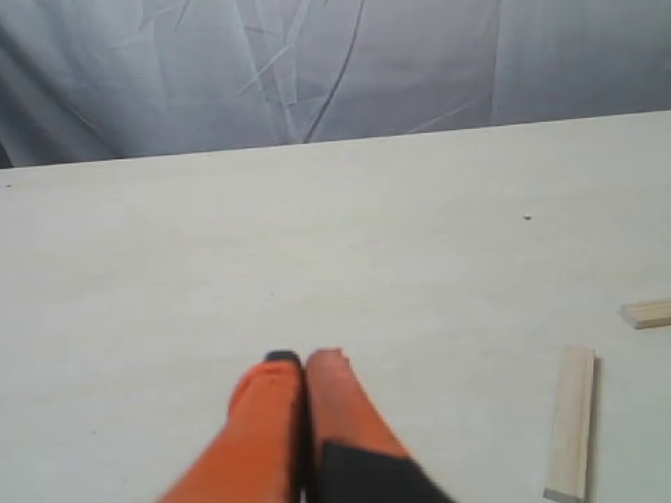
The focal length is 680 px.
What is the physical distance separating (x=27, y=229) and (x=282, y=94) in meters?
0.359

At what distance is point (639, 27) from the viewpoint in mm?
824

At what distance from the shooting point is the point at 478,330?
44.2cm

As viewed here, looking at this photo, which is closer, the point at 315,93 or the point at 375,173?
the point at 375,173

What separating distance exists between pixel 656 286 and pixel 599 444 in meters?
0.163

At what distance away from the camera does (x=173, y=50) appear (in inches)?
29.84

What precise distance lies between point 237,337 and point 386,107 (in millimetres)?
476

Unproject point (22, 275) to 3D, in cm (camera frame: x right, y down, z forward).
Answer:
(-22.9, 1.7, 49.3)

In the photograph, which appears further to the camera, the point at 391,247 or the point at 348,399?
the point at 391,247

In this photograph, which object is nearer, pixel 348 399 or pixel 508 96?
pixel 348 399

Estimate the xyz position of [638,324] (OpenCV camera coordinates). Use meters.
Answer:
(0.188, 0.045, 0.442)

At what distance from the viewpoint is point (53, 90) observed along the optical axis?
796 millimetres

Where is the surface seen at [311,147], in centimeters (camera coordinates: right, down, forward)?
(-2.4, -10.5, 68.4)

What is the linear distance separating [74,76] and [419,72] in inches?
16.03

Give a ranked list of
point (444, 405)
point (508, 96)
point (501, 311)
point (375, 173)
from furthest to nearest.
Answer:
point (508, 96) > point (375, 173) > point (501, 311) > point (444, 405)

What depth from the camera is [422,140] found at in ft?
2.288

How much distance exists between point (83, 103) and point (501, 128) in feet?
1.587

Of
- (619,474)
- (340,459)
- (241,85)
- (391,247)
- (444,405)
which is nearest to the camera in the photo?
(340,459)

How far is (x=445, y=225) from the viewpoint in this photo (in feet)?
1.809

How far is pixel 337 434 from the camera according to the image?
89 mm

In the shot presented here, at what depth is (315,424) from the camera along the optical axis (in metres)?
0.094

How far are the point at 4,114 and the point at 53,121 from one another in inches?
2.59

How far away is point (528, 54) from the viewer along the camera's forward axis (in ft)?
2.699
